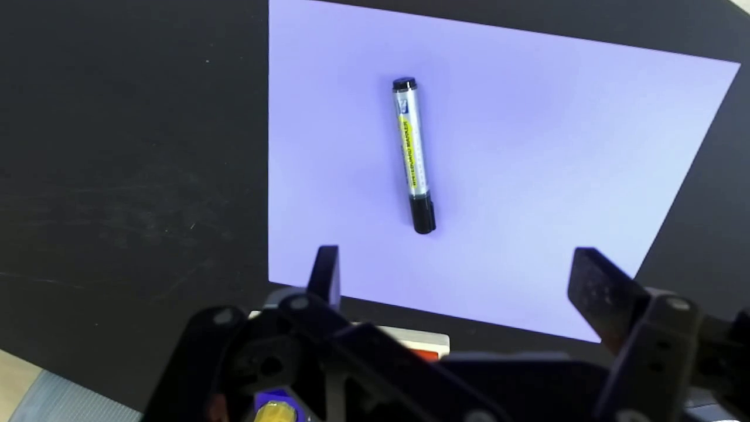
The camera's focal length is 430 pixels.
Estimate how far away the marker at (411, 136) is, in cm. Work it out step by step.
Real span ≈ 12.9 cm
Endpoints: (403, 78), (425, 234)
Apparent span = √((425 - 403)² + (234 - 78)²) = 158 px
Distance = focal length × real span / apparent span = 430 × 12.9 / 158 = 35.1 cm
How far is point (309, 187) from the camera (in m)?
0.38
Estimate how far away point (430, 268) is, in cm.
40.0
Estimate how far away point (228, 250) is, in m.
0.42
